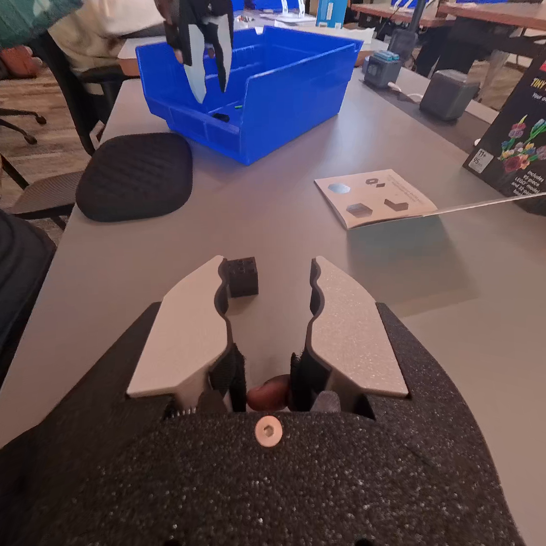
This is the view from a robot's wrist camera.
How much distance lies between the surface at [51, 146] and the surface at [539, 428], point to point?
Approximately 2724 mm.
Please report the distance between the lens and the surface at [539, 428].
It's 148 mm away.
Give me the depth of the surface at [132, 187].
Roughly 266 mm from the viewpoint.
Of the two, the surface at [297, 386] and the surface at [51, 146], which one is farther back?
The surface at [51, 146] is the farther one.
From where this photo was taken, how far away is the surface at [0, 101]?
2303 mm, roughly.
